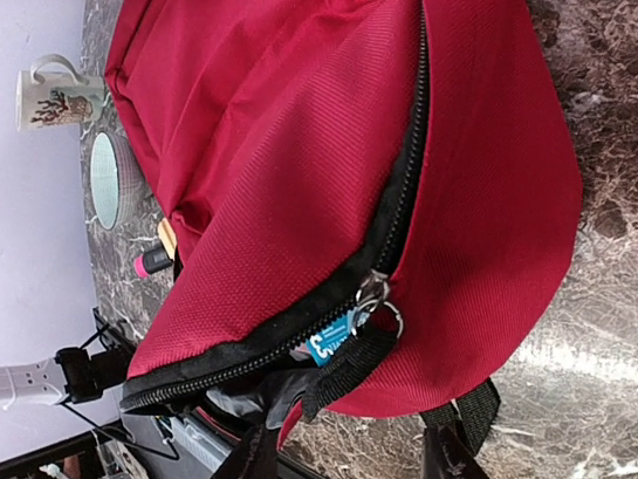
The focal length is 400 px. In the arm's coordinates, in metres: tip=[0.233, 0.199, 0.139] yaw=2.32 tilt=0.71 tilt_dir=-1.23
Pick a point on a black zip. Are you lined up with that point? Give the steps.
Black zip: pixel (393, 247)
Where the gripper would land if lowered vertically: (507, 303)
Gap right in the picture ~ 0.003 m
Gap up in the picture ~ 0.049 m
Picture right, in the arm's axes = (cos(yaw), sin(yaw)) = (cos(2.32), sin(2.32)) = (-0.681, 0.732)
Picture up, in the arm's axes = (-sin(yaw), cos(yaw)) = (-0.732, -0.681)
Move = gap right * picture right + gap up * picture up = 0.003 * (-0.681, 0.732) + 0.049 * (-0.732, -0.681) = (-0.038, -0.031) m
Target = tip + move = (0.233, 0.199) + (-0.038, -0.031) = (0.195, 0.168) m
Distance to move = sqrt((-0.038)**2 + (-0.031)**2) = 0.049 m
Lined up (within 0.02 m)? 0.049 >= 0.02, so no
